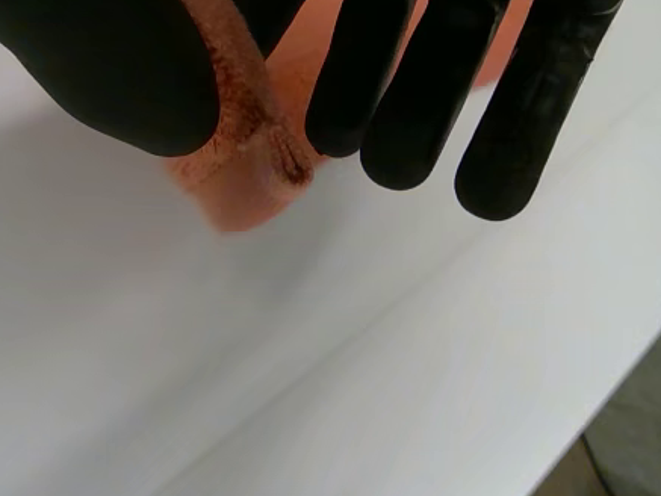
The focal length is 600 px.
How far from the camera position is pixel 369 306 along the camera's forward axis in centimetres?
27.6

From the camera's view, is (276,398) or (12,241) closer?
(12,241)

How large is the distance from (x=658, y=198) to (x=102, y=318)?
346 millimetres

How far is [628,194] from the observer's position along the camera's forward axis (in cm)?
37.3

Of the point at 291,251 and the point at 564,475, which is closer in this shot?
the point at 291,251

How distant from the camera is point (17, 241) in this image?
0.203 m

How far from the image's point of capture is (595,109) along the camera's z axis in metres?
0.362

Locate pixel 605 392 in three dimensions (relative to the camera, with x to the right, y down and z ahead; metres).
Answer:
(0.159, 0.083, 0.354)

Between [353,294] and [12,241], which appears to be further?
[353,294]

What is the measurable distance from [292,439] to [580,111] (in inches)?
9.90

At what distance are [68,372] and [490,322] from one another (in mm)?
202

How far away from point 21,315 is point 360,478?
0.514 ft

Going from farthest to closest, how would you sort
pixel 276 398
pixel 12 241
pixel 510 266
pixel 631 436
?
pixel 631 436, pixel 510 266, pixel 276 398, pixel 12 241

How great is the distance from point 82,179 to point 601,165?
0.968 feet

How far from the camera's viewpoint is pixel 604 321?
356 millimetres

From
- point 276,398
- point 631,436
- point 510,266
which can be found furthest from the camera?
point 631,436

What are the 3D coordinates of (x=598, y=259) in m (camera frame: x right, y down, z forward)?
(0.157, 0.006, 0.356)

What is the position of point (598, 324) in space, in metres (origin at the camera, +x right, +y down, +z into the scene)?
(0.155, 0.044, 0.353)

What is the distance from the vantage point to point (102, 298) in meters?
0.218

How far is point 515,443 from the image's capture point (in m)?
0.316

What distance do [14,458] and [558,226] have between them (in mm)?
286

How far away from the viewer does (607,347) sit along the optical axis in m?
0.357

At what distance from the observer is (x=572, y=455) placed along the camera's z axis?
1313mm
